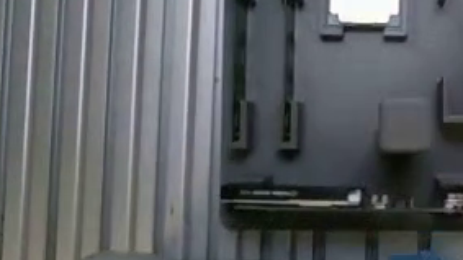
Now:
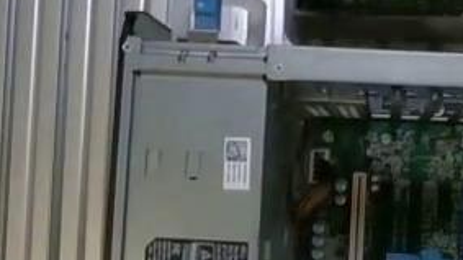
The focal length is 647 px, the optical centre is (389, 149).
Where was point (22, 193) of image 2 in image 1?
out of view
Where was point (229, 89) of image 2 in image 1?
out of view
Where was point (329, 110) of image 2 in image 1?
out of view
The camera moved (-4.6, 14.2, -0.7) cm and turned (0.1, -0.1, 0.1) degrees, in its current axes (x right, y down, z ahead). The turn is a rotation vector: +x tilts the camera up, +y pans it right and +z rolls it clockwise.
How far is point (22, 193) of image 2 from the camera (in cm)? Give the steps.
In image 1: out of view, so can't triangulate
Depth ≈ 48.0 cm
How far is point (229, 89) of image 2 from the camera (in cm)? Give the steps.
In image 1: out of view, so can't triangulate
Depth ≈ 31.8 cm
